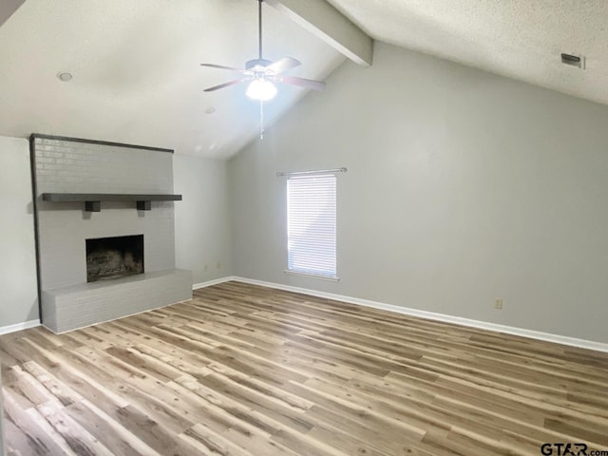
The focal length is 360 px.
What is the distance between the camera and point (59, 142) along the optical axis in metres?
4.53

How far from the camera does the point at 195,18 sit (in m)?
3.54

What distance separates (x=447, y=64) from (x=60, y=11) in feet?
13.1

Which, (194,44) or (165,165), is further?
(165,165)

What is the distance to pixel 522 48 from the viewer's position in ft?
8.71

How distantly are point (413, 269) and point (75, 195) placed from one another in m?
4.40

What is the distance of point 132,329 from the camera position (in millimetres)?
4336

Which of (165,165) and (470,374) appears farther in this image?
(165,165)

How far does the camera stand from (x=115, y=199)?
16.0 ft

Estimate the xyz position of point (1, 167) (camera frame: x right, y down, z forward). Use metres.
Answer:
(-3.50, -0.70, 4.14)

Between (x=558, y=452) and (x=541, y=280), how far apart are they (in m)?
2.14

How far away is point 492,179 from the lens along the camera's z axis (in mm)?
4094

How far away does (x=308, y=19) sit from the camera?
3.53 metres

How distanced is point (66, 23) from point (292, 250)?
4.09 meters

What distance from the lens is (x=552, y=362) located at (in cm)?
334

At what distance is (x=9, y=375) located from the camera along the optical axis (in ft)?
10.4

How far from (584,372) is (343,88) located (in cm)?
432

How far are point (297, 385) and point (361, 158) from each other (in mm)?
3239

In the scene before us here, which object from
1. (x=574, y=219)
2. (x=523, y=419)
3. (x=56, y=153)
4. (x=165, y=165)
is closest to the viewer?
(x=523, y=419)

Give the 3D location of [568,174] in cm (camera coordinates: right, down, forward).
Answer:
(272, -55, 367)

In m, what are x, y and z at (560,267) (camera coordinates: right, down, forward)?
(2.70, 0.41, 3.76)

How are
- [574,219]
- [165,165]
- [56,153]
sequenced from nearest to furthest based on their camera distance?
[574,219]
[56,153]
[165,165]
